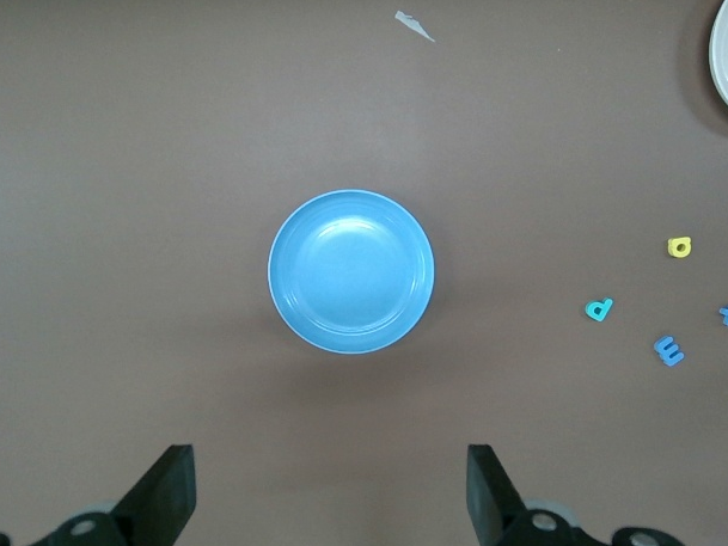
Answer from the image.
From the camera, how far is the surface at (367, 354)?
(A) 23 inches (B) 10 inches (C) 6 inches (D) 15 inches
A
How far does the surface at (384, 366) lie from the point of view of this shot?
(A) 23 inches (B) 11 inches
A
How far is the surface at (330, 492) away from the surface at (285, 20)?
(A) 43 inches (B) 23 inches
B
